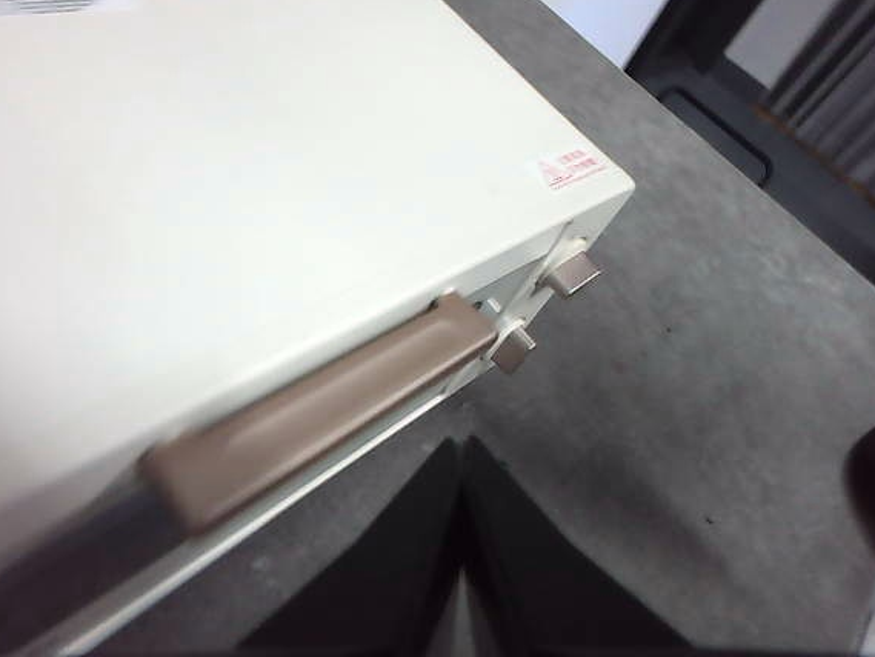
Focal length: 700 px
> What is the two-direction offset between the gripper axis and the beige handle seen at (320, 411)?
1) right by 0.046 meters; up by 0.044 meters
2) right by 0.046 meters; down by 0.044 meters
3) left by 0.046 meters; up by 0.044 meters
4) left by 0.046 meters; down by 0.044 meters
4)
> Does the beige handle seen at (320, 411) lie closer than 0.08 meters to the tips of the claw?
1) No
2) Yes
1)
